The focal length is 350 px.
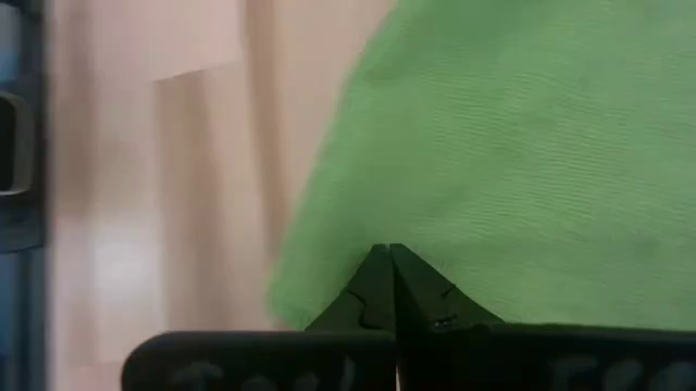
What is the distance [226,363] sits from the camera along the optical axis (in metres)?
0.04

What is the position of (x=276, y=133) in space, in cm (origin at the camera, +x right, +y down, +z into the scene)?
(-2.8, -2.4, 13.3)

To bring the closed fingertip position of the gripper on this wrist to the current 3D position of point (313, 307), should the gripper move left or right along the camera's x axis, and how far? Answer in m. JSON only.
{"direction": "left", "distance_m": 0.023}

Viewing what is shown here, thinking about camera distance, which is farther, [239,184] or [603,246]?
[239,184]

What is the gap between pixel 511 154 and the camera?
11.2 centimetres

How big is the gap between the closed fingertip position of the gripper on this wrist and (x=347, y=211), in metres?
0.02

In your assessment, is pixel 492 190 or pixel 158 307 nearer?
pixel 492 190

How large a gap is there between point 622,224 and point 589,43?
58 millimetres

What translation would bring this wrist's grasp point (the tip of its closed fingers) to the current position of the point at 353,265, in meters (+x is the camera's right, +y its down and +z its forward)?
(-0.009, 0.004, 0.006)

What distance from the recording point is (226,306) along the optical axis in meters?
0.13

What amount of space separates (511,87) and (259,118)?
0.296 feet

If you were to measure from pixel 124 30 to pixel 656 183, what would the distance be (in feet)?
0.69

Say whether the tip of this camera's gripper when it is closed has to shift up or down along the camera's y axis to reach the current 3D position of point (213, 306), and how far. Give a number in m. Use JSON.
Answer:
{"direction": "down", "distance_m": 0.022}

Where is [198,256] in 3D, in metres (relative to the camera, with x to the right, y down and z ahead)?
(-0.057, 0.022, 0.132)

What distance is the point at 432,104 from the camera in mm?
117

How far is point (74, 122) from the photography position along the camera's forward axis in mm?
154

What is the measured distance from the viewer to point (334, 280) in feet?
0.38

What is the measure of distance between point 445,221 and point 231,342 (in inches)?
3.51

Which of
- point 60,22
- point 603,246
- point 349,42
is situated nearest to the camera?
point 603,246

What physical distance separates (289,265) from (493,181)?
72mm

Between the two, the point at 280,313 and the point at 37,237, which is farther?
the point at 37,237

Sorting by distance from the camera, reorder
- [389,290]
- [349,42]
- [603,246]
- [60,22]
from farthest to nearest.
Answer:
[60,22] > [349,42] > [603,246] > [389,290]

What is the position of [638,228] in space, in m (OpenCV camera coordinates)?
(0.085, 0.009, 0.102)

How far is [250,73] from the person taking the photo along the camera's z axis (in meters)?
0.14

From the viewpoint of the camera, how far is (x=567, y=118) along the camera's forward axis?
110 mm

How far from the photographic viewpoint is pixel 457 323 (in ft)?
0.20

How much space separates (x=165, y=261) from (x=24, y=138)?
0.264 feet
